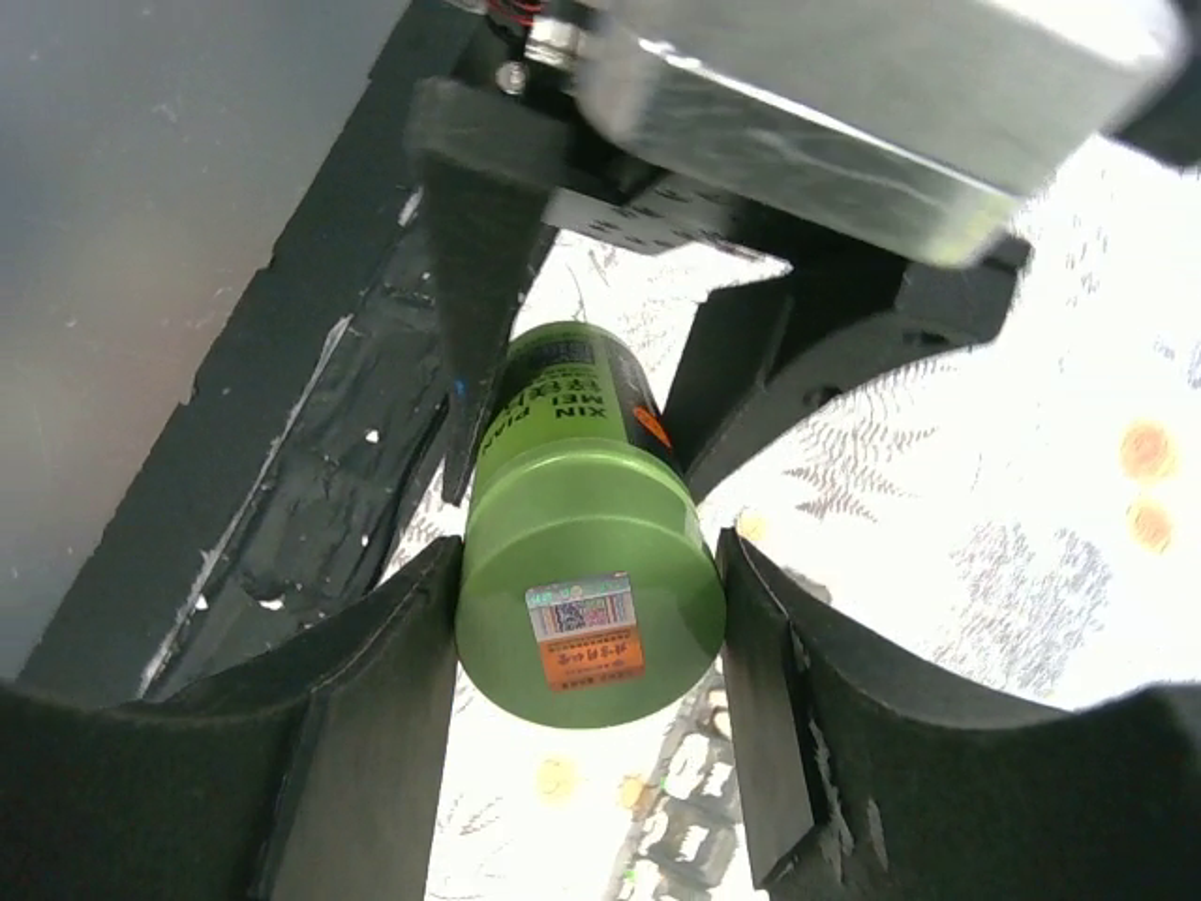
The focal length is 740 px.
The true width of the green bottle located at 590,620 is 44 millimetres.
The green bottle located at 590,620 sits 131 millimetres from the camera.
